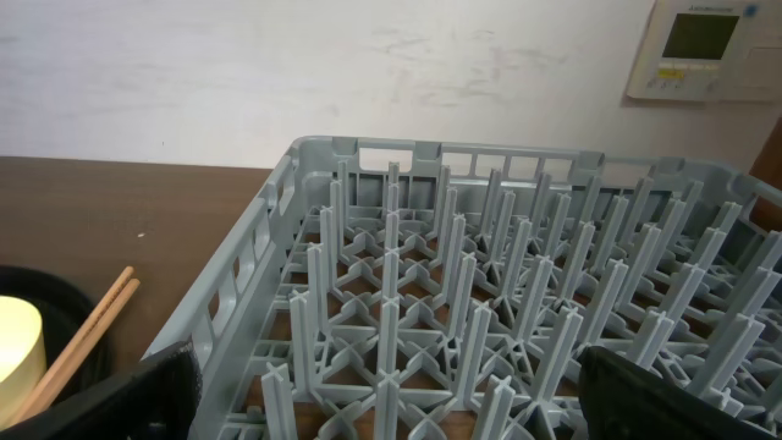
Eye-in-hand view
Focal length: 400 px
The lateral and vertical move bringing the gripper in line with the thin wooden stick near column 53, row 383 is 8.0 inches to the left and 4.7 inches down.
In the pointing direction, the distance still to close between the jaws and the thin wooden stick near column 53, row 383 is 4.0 inches.
